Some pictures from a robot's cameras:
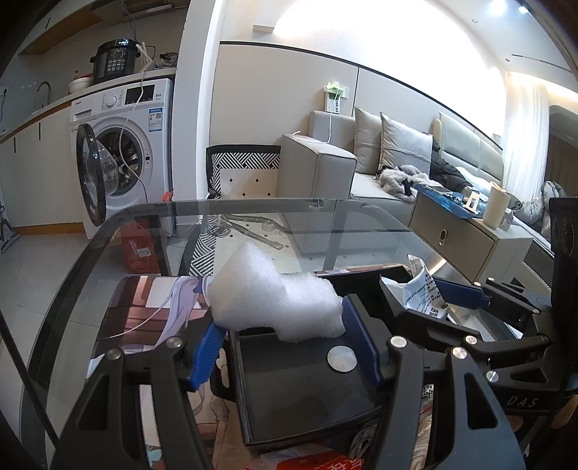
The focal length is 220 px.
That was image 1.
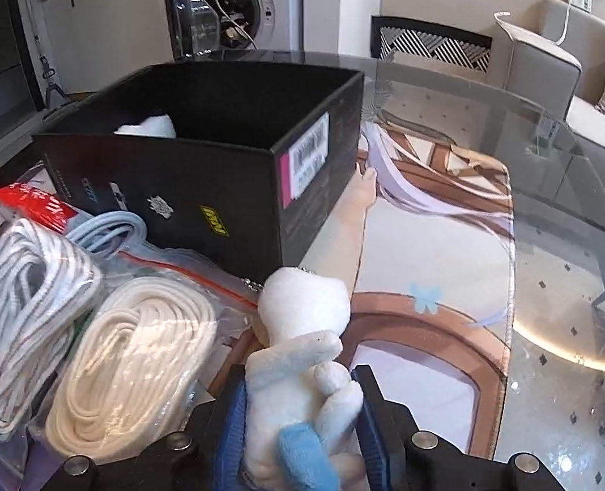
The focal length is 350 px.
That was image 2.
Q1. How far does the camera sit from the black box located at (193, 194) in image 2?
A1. Roughly 0.144 m

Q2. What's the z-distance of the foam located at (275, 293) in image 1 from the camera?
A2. Roughly 0.091 m

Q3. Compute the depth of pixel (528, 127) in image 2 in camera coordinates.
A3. Roughly 0.374 m

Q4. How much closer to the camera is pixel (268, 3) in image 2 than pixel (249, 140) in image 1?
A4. 0.475 m

